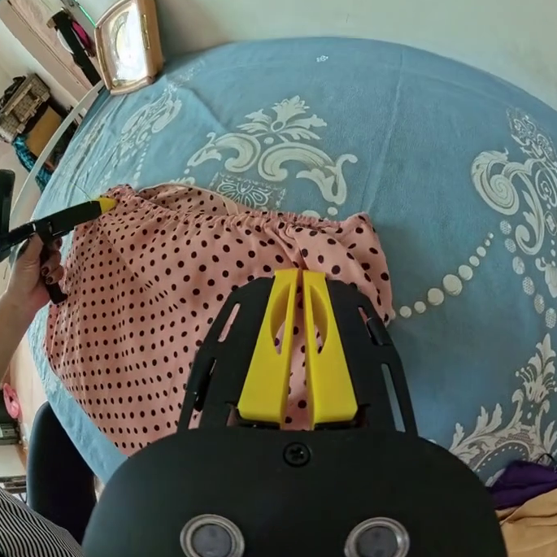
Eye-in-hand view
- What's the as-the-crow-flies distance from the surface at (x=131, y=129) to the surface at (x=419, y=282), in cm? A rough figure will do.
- roughly 82 cm
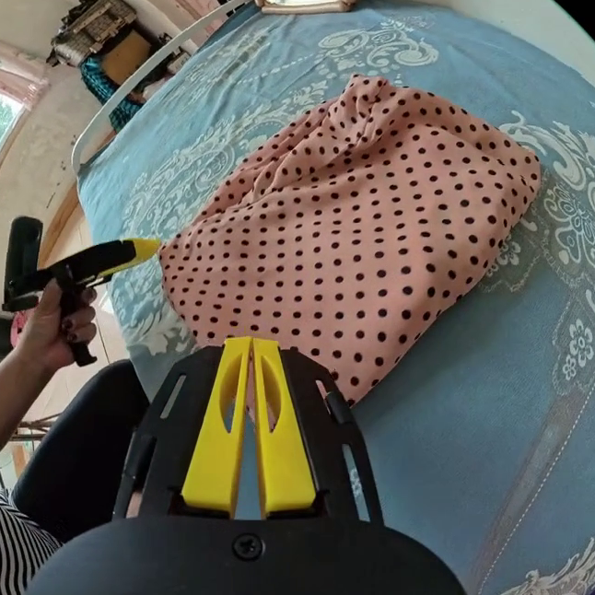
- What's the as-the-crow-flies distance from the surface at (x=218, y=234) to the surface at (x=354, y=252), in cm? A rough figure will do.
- roughly 17 cm
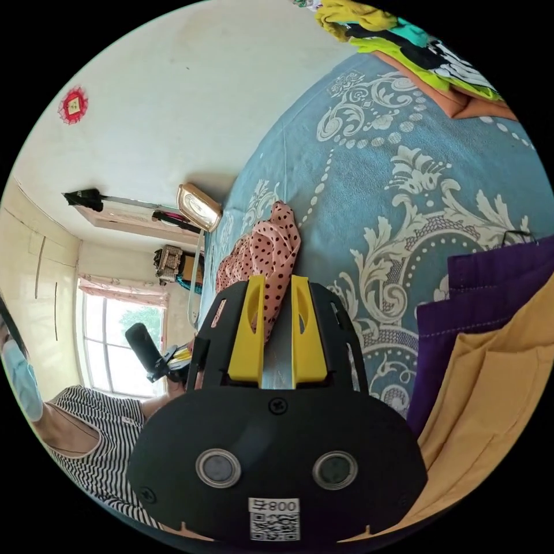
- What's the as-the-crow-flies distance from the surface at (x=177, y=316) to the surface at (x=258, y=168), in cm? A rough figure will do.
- roughly 400 cm
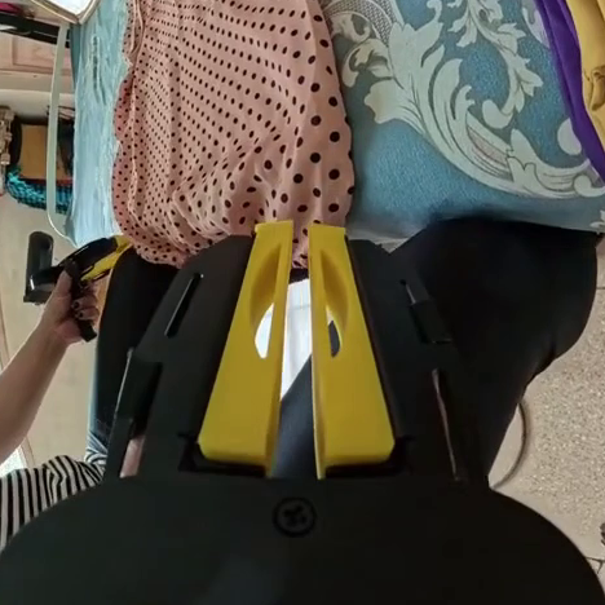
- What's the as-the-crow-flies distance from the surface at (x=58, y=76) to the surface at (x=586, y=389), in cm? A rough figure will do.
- roughly 218 cm
